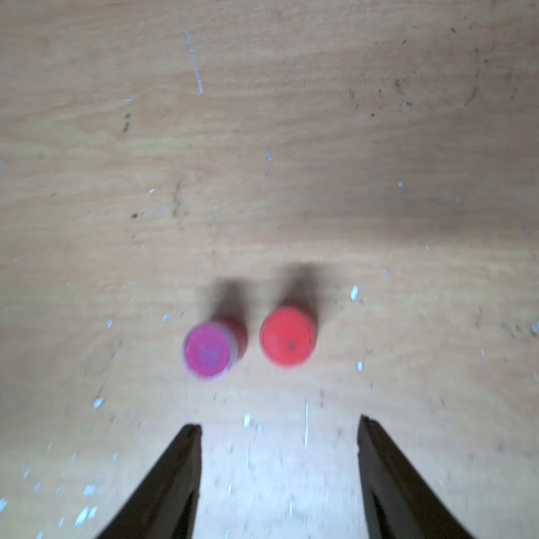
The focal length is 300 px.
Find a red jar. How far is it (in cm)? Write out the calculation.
Position in the image: (287, 337)
Endpoints: (260, 336), (316, 336)
Size in the image = 316 - 260 = 56 px
True size: about 3.2 cm
Distance from the camera = focal length * true size / size in the image = 300 * 3.2 / 56 = 17.1 cm
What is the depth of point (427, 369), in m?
0.192
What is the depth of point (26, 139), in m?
0.246
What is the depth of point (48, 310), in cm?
23.7
